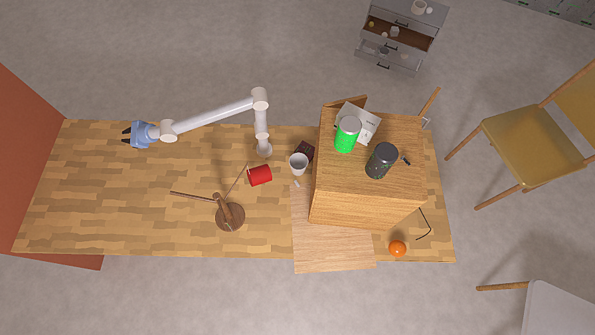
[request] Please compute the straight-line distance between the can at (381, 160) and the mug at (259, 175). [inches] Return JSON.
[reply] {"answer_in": 20.9}
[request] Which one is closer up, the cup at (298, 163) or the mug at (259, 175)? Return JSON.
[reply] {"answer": "mug"}
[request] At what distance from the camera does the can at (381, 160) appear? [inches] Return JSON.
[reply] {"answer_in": 31.6}
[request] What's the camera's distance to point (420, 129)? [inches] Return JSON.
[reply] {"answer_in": 39.0}
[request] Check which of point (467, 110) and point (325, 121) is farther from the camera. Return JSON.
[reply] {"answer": "point (467, 110)"}
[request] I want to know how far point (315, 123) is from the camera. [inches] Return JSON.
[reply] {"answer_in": 86.7}
